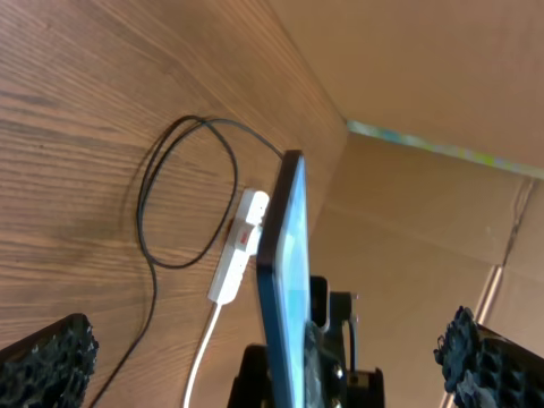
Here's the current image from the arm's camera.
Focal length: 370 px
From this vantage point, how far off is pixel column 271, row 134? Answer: 0.654 m
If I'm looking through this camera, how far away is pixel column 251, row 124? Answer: 0.592 m
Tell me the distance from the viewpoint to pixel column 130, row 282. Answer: 0.470 m
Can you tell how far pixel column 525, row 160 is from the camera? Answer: 0.753 m
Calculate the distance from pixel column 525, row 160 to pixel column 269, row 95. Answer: 0.556 m
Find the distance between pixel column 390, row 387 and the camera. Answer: 0.848 m
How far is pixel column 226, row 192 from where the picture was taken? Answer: 0.591 m
